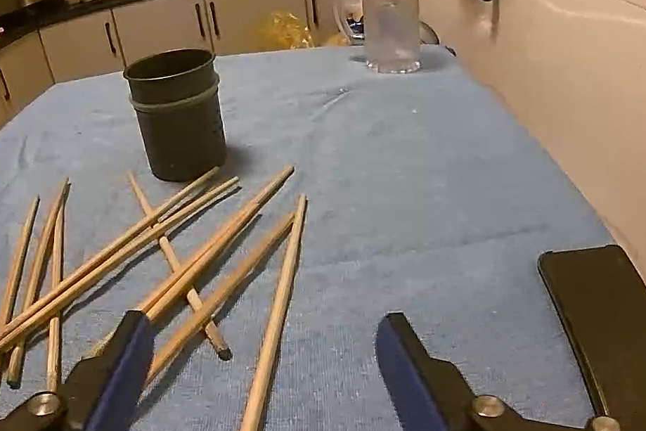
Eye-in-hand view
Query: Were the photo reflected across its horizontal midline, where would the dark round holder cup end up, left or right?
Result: Left
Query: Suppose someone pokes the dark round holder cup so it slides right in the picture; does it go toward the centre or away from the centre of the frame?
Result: Toward the centre
